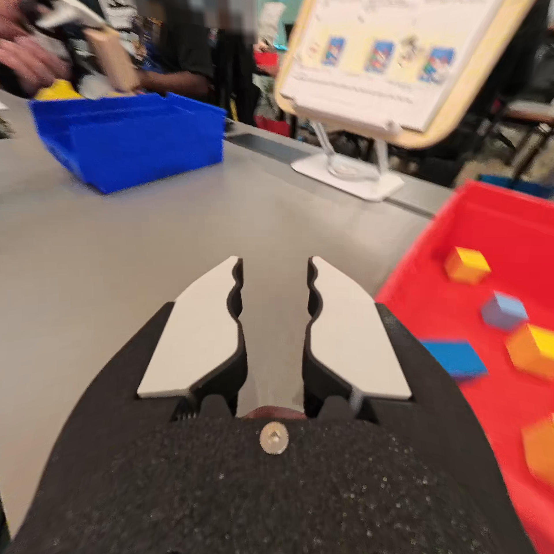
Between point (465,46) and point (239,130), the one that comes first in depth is point (465,46).
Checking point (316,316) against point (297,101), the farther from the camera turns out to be point (297,101).
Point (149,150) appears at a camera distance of 413 millimeters.
